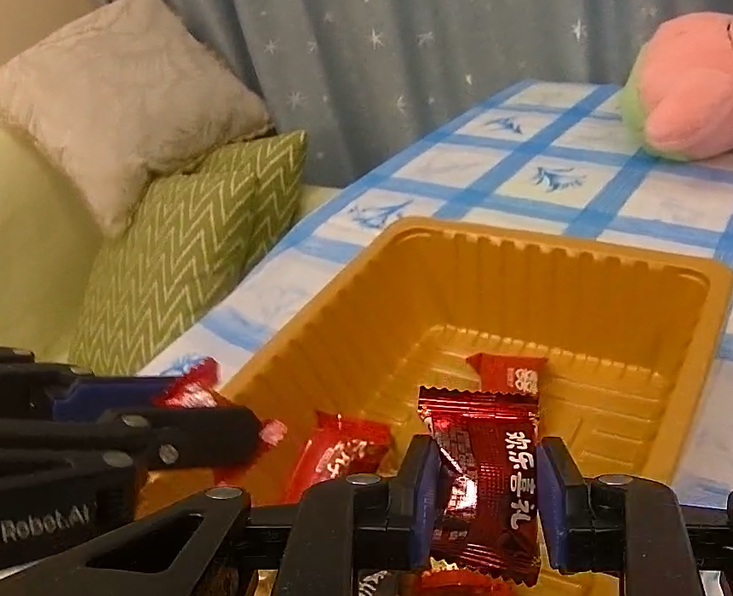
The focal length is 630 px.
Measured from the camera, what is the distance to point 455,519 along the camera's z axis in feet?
0.42

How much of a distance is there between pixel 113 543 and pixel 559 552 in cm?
6.7

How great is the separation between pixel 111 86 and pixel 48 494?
1.12 meters

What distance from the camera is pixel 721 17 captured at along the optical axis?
46.6 cm

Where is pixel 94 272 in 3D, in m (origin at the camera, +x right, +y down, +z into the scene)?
(-0.494, -0.046, 1.077)

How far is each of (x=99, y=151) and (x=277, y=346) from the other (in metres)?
0.85

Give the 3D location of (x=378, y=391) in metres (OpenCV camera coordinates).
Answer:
(0.007, 0.056, 0.384)

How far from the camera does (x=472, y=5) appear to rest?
2.775ft

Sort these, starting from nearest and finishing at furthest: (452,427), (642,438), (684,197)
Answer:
(452,427)
(642,438)
(684,197)

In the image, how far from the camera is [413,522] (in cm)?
9.1

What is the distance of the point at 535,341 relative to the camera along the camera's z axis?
1.243 feet

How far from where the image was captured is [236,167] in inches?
42.38

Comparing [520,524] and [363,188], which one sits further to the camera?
[363,188]

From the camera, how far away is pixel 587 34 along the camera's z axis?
74.8 cm

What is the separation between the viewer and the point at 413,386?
0.38 metres

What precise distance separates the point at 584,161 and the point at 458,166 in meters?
0.12

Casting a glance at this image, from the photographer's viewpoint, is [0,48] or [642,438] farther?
[0,48]

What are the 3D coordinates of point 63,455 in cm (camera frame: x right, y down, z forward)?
(-6.8, 3.4, 12.7)

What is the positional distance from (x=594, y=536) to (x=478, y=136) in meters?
0.62

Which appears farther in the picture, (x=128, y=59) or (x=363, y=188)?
(x=128, y=59)

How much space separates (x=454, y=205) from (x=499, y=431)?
43.0 centimetres

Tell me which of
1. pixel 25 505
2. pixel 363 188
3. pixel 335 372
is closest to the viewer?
pixel 25 505

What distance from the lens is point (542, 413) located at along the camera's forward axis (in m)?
0.34
